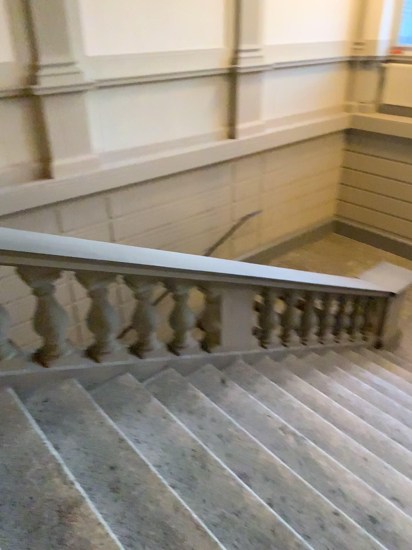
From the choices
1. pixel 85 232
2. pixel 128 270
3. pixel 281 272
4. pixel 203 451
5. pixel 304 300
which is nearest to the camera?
pixel 203 451

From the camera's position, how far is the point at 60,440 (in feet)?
7.07

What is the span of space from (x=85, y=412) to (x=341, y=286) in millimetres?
2392

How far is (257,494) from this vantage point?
88.7 inches

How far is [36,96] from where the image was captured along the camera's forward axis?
446 centimetres

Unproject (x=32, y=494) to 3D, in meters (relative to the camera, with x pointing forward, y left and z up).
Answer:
(1.77, 0.67, -0.87)

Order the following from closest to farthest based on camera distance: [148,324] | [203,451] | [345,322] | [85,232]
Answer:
[203,451] → [148,324] → [345,322] → [85,232]

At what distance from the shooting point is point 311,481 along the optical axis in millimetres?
2424

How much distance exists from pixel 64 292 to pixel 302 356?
8.41ft

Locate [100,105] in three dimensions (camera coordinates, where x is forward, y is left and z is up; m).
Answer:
(4.74, 1.09, 1.70)

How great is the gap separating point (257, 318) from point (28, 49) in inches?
130

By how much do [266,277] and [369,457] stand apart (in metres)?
1.33

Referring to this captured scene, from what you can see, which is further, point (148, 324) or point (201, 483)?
point (148, 324)

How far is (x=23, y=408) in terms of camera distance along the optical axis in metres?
2.16

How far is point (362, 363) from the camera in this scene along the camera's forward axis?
15.1 feet

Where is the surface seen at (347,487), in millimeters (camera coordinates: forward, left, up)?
(2475, -776, -1189)

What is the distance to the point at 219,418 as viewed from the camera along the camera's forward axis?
269 centimetres

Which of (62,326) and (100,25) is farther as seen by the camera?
(100,25)

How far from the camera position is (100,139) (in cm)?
482

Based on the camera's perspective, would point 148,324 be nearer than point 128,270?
No

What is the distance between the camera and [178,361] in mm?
3166

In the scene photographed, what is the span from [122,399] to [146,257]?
32.8 inches

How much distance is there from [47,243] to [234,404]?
164cm
